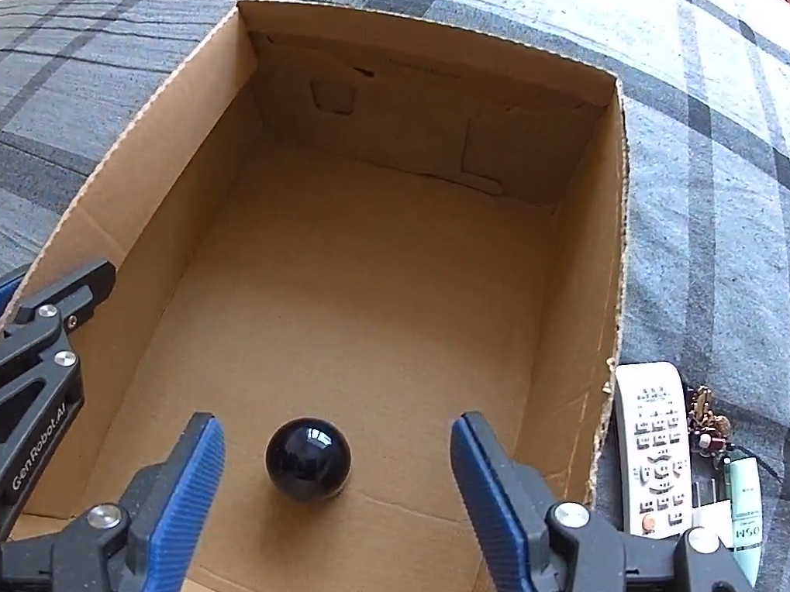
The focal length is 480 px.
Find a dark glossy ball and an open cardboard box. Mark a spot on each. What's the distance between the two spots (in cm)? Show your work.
Dark glossy ball: pixel (308, 457), depth ≈ 19.7 cm
Open cardboard box: pixel (613, 258), depth ≈ 16.0 cm
Offset across the image ≈ 14.4 cm
Depth offset = 19.7 − 16.0 = 3.7 cm
Straight-line distance = √(offset across the image² + depth offset²) = √(14.4² + 3.7²) = 14.9 cm
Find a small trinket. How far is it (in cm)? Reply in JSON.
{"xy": [704, 421], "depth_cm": 22.2}
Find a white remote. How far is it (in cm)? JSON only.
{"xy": [656, 440], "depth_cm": 21.1}
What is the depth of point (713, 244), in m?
0.275
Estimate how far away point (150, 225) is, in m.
0.229
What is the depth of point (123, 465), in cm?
23.3
